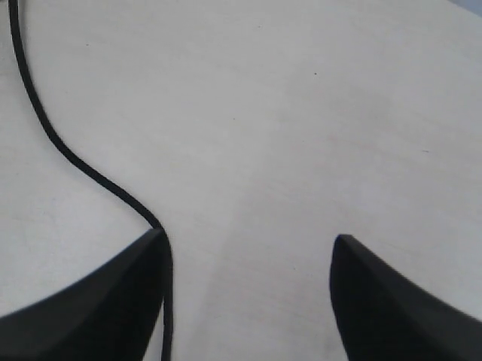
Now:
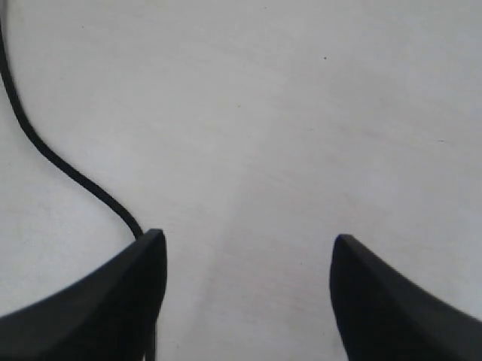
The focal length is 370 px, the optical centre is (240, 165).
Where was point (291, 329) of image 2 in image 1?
[287, 334]
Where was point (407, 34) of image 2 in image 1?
[397, 51]
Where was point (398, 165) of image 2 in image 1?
[390, 175]
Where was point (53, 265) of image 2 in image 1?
[57, 270]
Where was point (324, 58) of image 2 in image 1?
[319, 73]
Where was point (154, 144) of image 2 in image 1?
[156, 154]
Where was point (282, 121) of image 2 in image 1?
[279, 132]
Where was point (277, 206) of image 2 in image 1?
[274, 214]
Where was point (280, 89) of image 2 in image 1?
[277, 102]
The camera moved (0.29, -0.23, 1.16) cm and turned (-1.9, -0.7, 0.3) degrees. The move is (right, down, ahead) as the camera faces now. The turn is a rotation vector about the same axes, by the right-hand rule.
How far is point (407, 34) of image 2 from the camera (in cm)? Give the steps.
Match in image 1: (397, 51)
Lens distortion: small
With the camera's turn undone = (397, 51) rotated by (1.9, 0.7, -0.3) degrees = (403, 36)
Parallax in x = 403 − 407 = -4 px, too small to triangulate
Depth by eye ≈ 35.1 cm
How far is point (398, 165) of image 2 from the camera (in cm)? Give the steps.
Match in image 1: (390, 175)
Lens distortion: small
With the camera's turn undone = (390, 175) rotated by (1.9, 0.7, -0.3) degrees = (395, 162)
Parallax in x = 395 − 398 = -3 px, too small to triangulate
Depth by eye ≈ 32.3 cm
